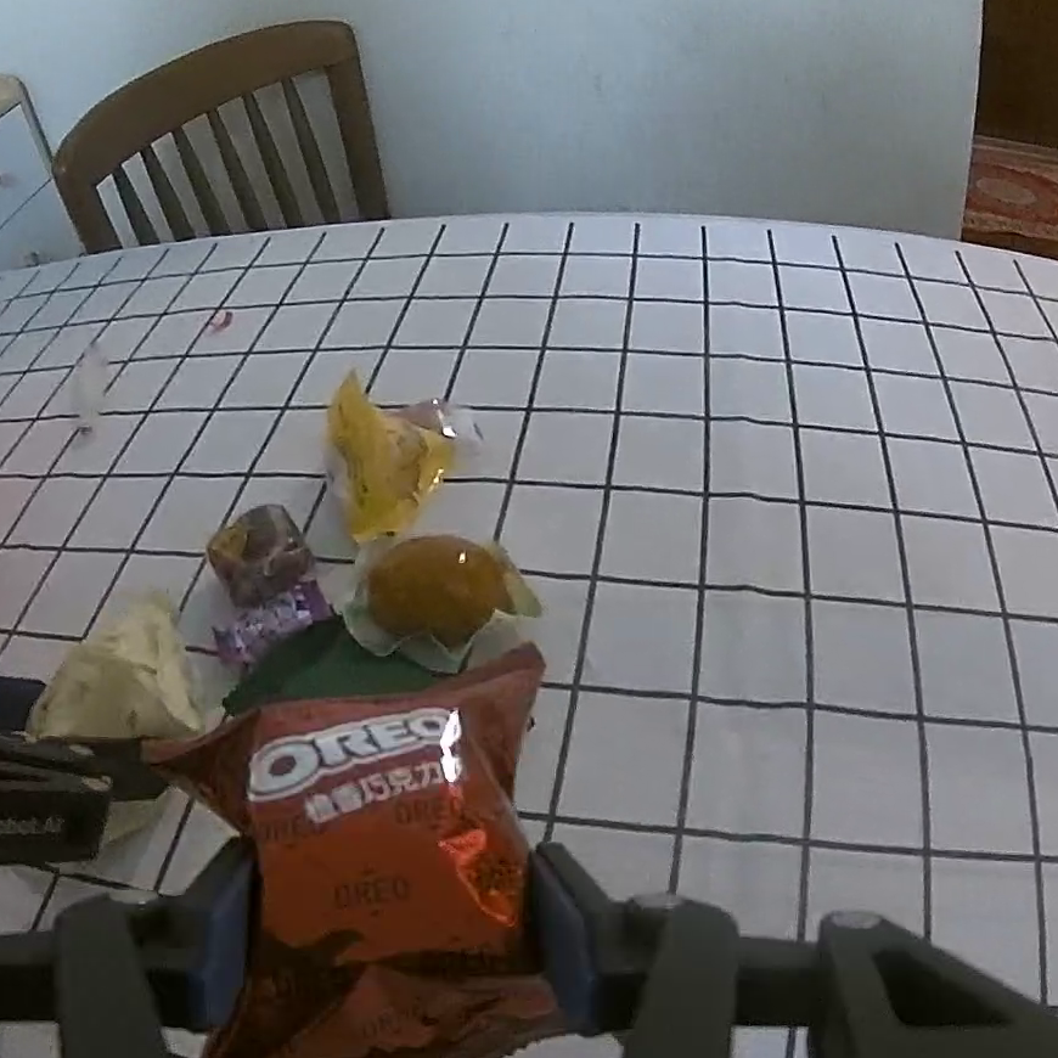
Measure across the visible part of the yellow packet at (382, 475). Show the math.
Physical span ≈ 4.5 cm
Edges: (327, 436), (421, 503)
Span in the image = √((421 - 327)² + (503 - 436)²) = 115 px
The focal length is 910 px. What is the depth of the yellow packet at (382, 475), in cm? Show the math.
Distance from the camera = focal length × physical span / span in the image = 910 × 4.5 / 115 = 35.6 cm
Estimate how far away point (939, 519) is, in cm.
30.1
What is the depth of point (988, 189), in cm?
184.1
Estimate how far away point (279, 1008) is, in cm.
12.4
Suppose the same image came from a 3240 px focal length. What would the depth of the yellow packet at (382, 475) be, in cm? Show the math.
Distance from the camera = focal length × physical span / span in the image = 3240 × 4.5 / 115 = 126.8 cm
